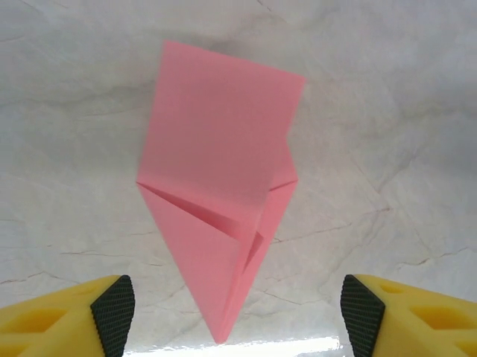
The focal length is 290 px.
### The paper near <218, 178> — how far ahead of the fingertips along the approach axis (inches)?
approximately 5.0 inches

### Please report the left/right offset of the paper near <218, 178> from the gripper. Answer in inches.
0.5 inches left

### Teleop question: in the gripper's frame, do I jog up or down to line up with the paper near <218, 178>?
down

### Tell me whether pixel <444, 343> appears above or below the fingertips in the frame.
below

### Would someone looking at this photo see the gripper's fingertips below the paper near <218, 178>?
yes

